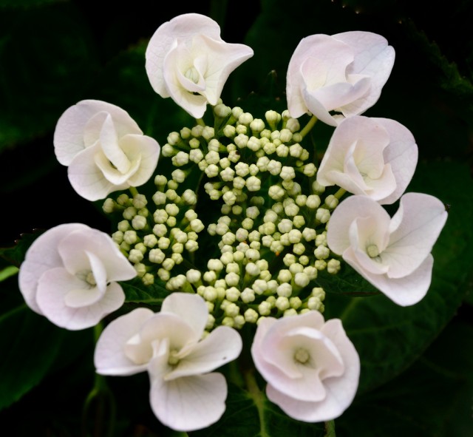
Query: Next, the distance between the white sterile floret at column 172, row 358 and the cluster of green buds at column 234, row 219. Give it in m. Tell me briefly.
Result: My estimate is 0.046 m.
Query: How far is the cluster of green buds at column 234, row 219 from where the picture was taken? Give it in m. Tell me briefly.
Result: Looks like 0.279 m.
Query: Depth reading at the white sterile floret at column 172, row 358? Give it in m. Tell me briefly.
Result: About 0.246 m.
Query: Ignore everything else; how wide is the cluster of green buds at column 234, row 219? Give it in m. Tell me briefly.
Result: Something like 0.051 m.
